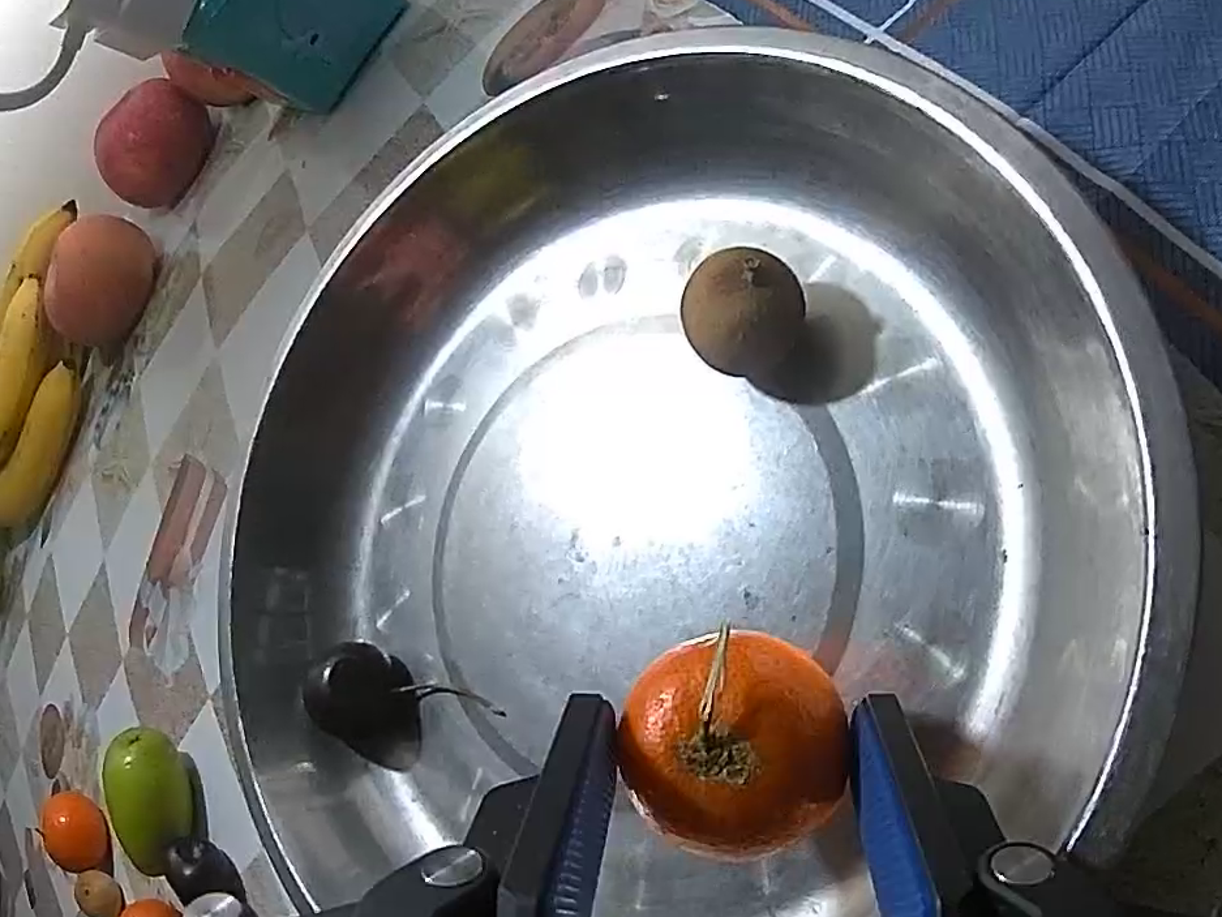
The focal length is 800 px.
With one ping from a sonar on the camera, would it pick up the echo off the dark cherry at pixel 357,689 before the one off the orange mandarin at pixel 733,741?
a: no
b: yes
a

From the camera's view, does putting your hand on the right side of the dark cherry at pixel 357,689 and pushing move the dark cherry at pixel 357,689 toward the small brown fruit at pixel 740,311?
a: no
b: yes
a

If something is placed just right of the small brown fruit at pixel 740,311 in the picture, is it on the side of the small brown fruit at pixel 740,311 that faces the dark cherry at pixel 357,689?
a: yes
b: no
b

